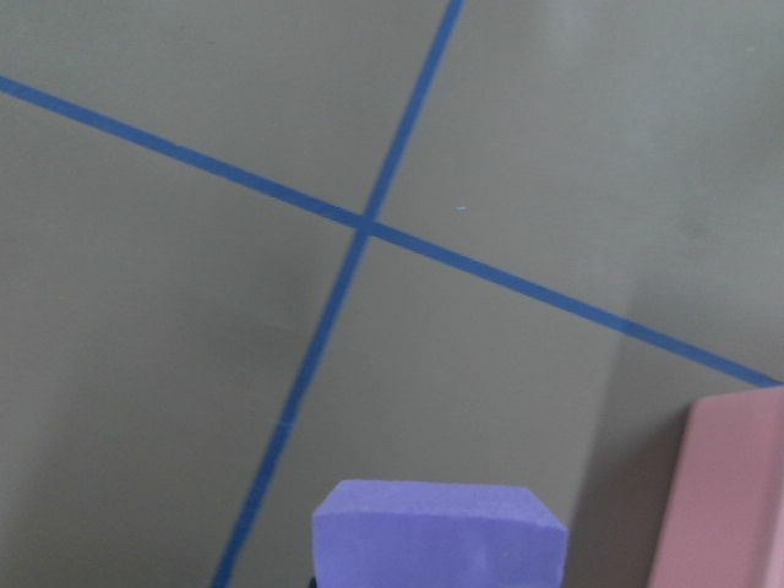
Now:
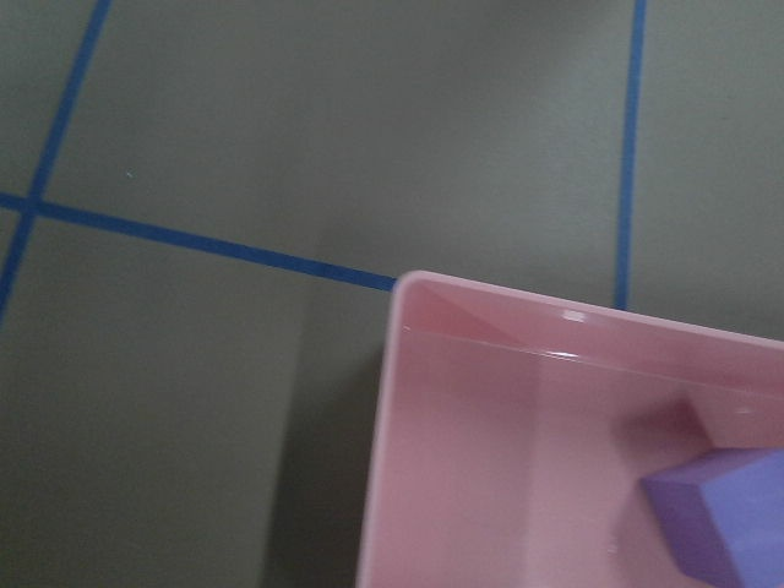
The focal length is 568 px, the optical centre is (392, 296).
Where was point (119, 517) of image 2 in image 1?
hidden
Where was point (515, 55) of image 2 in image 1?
[774, 120]
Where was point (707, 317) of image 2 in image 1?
out of view
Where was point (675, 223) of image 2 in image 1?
out of view
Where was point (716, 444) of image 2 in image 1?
out of view
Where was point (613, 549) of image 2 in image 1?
out of view
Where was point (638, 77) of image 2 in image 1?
out of view
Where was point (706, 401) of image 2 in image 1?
out of view
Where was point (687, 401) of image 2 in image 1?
out of view
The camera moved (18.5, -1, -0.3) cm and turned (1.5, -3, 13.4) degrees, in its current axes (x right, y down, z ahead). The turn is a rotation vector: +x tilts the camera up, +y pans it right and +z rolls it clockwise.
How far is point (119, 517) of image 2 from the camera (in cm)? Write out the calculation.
Match in image 1: hidden, so can't triangulate
Depth ≈ 34.7 cm
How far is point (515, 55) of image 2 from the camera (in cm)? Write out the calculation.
Match in image 1: (774, 120)
Lens distortion: small
Without the rotation = (774, 120) rotated by (-1.5, 3, -13.4) degrees = (763, 41)
Parallax in x = 763 - 515 = 248 px
Pixels from centre = 763 - 392 = 371 px
Depth = (focal length · move right - pixels from centre · move ahead) / parallax = (568 · 18.5 - 371 · (-0.3)) / 248 = (10508 - (-111.3)) / 248 = 10619.3 / 248 = 42.8 cm
